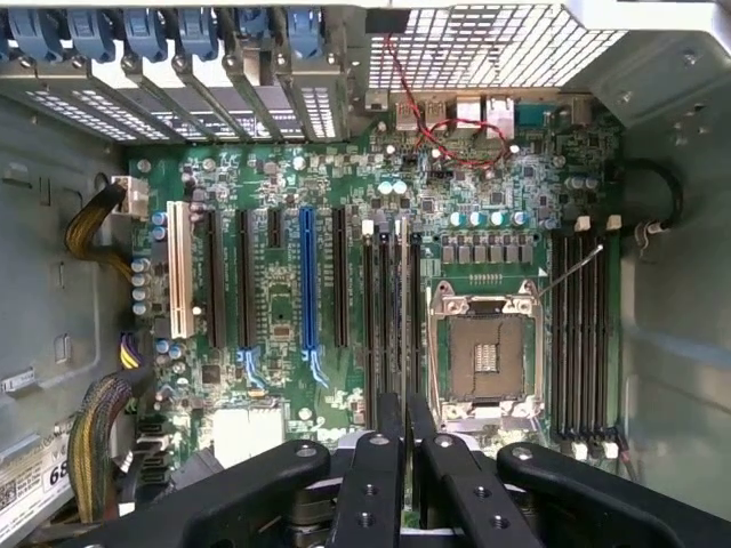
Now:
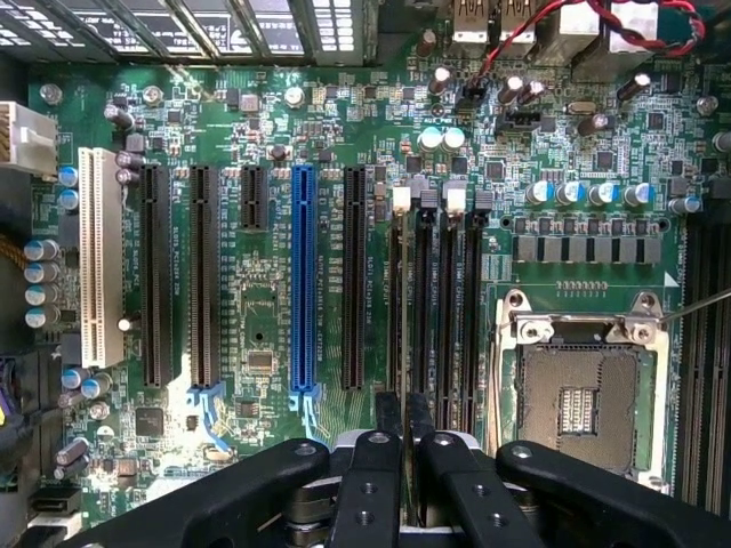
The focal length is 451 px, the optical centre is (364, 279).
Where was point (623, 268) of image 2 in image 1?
[511, 266]
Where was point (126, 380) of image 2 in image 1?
[195, 347]
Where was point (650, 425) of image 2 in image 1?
[533, 365]
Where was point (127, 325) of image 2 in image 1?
[198, 311]
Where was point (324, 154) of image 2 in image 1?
[319, 199]
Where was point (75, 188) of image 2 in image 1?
[163, 226]
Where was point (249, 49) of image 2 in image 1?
[268, 133]
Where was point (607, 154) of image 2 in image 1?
[498, 193]
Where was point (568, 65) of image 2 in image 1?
[471, 138]
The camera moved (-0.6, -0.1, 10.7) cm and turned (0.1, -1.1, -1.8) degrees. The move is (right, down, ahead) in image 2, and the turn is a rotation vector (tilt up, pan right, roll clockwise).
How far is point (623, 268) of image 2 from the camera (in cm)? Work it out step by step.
Match in image 1: (511, 266)
Lens distortion: small
Without the rotation = (511, 266) rotated by (-0.1, 1.1, 1.8) degrees = (521, 271)
Parallax in x = 521 - 623 = -102 px
Pixels from centre = 521 - 364 = 157 px
Depth = (focal length · move right - pixels from centre · move ahead) / parallax = (451 · (-0.6) - 157 · 10.7) / (-102) = (-270.6 - 1679.9) / (-102) = -1950.5 / (-102) = 19.1 cm
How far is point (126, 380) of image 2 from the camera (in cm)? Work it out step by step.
Match in image 1: (195, 347)
Lens distortion: small
Without the rotation = (195, 347) rotated by (-0.1, 1.1, 1.8) degrees = (203, 342)
Parallax in x = 203 - 126 = 77 px
Pixels from centre = 203 - 364 = -161 px
Depth = (focal length · move right - pixels from centre · move ahead) / parallax = (451 · (-0.6) - (-161) · 10.7) / 77 = (-270.6 - (-1722.7)) / 77 = 1452.1 / 77 = 18.9 cm
